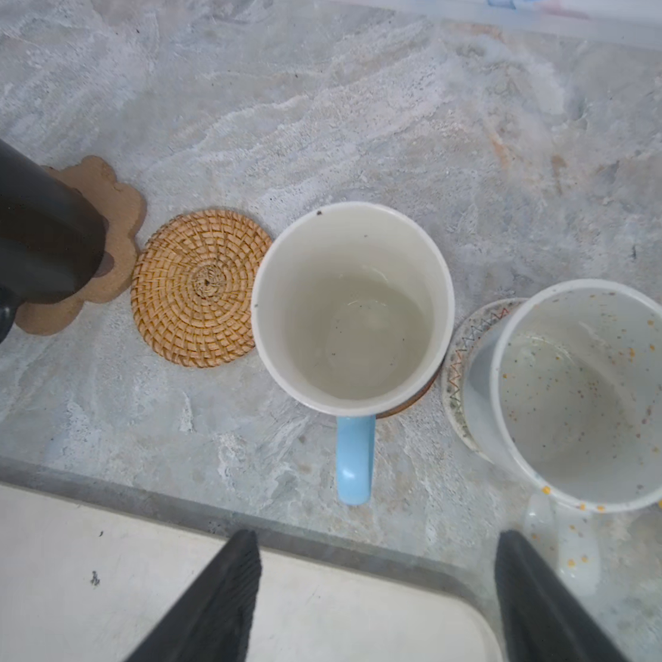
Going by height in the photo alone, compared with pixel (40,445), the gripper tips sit lower.
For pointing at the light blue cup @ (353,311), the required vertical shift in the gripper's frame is down.
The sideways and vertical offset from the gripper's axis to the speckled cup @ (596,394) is 13.6 cm right and 5.7 cm down.
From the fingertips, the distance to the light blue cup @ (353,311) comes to 17.6 cm.
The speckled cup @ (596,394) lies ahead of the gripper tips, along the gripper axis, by 13.5 cm.
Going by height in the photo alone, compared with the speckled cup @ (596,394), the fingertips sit lower.
